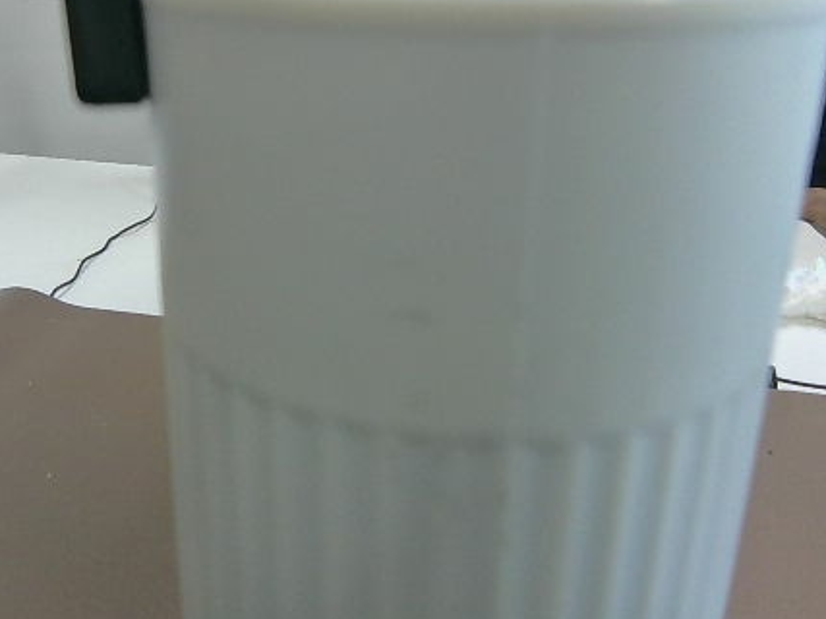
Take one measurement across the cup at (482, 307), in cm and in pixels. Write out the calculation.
True size ~ 12.1 cm
Opposite edges: (165, 307), (778, 307)
Size in the image = 778 - 165 = 613 px
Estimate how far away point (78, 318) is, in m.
0.678
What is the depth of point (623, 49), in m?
0.135
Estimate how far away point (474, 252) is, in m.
0.146
